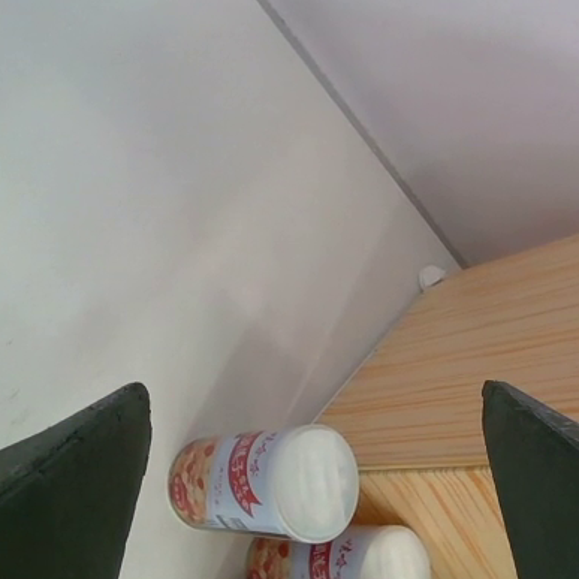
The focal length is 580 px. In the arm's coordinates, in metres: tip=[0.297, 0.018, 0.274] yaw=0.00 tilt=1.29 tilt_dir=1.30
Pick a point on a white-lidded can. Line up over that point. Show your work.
White-lidded can: at (286, 483)
Going straight down, the gripper lands at: (16, 464)
Error right in the image ≈ 0.110 m
Error up in the image ≈ -0.013 m
Image right, in the arm's axes = (cos(yaw), sin(yaw)) = (cos(0.00), sin(0.00)) = (1.000, 0.000)
Image up, in the arm's axes = (-sin(yaw), cos(yaw)) = (0.000, 1.000)
Move = error right × image right + error up × image up = 0.110 × (1.000, 0.000) + (-0.013) × (0.000, 1.000) = (0.110, -0.013) m
Goal = tip + move = (0.297, 0.018) + (0.110, -0.013) = (0.407, 0.005) m
Length of the move = √(0.110² + (-0.013)²) = 0.111 m
Lined up already (within 0.02 m)? 0.111 ≥ 0.02, so no
